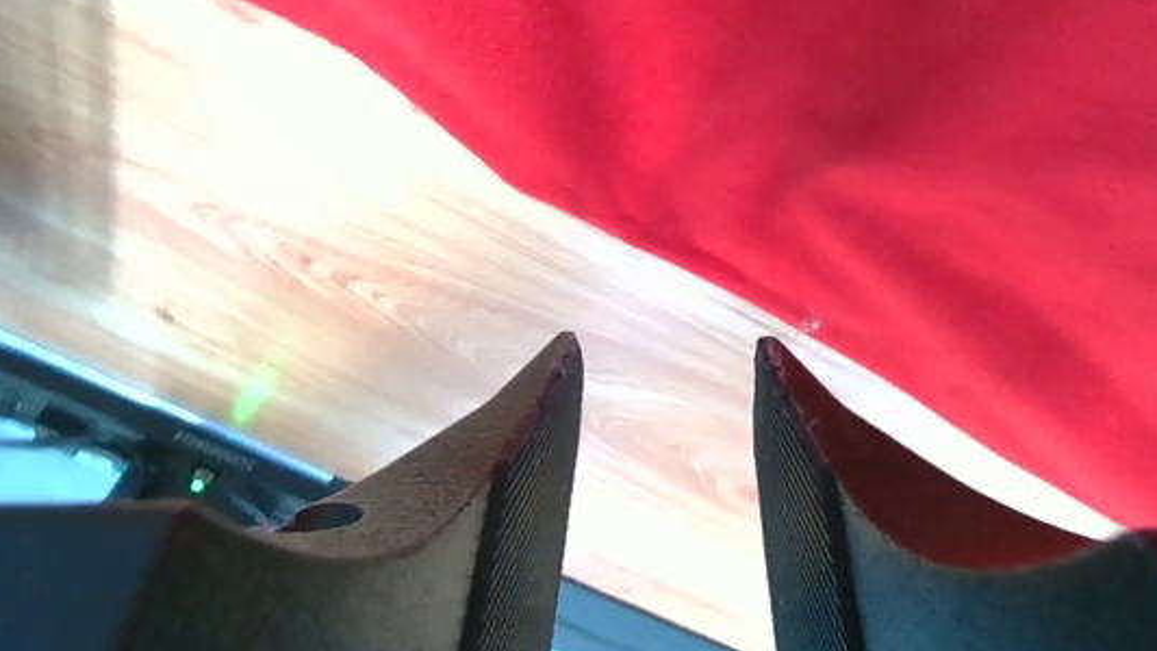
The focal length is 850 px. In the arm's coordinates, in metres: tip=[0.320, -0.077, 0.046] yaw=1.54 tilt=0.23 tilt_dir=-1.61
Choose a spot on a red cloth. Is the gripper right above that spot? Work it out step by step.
Red cloth: at (934, 31)
Where the gripper would land: (705, 223)
Gap right in the image ≈ 0.033 m
Gap up in the image ≈ 0.053 m
Image right, in the arm's axes = (cos(yaw), sin(yaw)) = (cos(1.54), sin(1.54)) = (0.031, 1.000)
Image up, in the arm's axes = (-sin(yaw), cos(yaw)) = (-1.000, 0.031)
Move = gap right × image right + gap up × image up = 0.033 × (0.031, 1.000) + 0.053 × (-1.000, 0.031) = (-0.052, 0.035) m
Target = tip + move = (0.320, -0.077) + (-0.052, 0.035) = (0.268, -0.042) m
Length of the move = √((-0.052)² + 0.035²) = 0.063 m
Lined up (within 0.02 m)? 0.063 ≥ 0.02, so no
